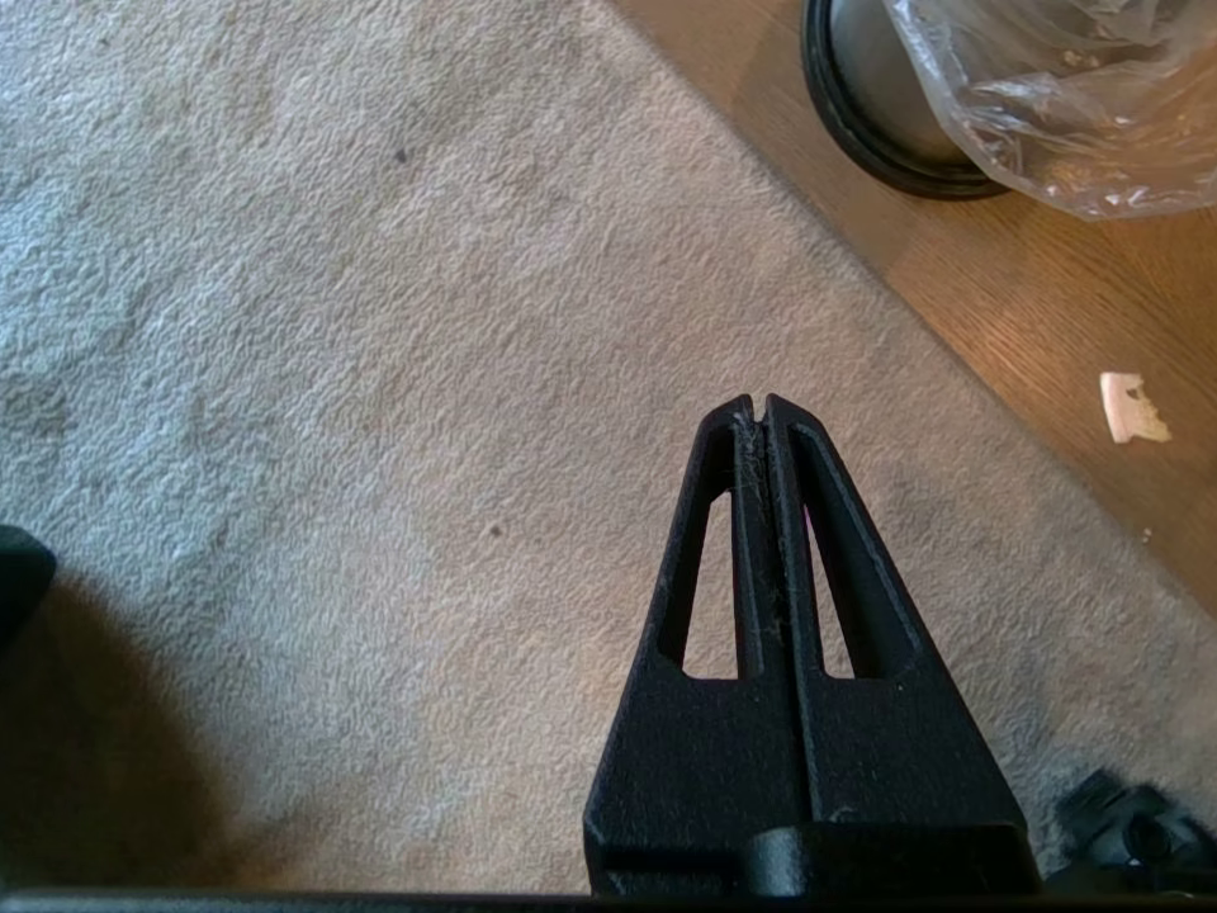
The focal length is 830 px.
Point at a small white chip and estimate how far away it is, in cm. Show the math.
Pixel: (1130, 408)
Opposite edges: (1123, 373), (1141, 438)
Apparent size = √((1141 − 1123)² + (438 − 373)²) = 67 px
Real size ≈ 5.1 cm
Depth = focal length × real size / apparent size = 830 × 5.1 / 67 = 63.2 cm
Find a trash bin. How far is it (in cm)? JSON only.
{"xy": [877, 88], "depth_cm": 53.5}
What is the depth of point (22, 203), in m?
0.597
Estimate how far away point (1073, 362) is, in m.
0.616
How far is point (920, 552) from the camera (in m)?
0.621
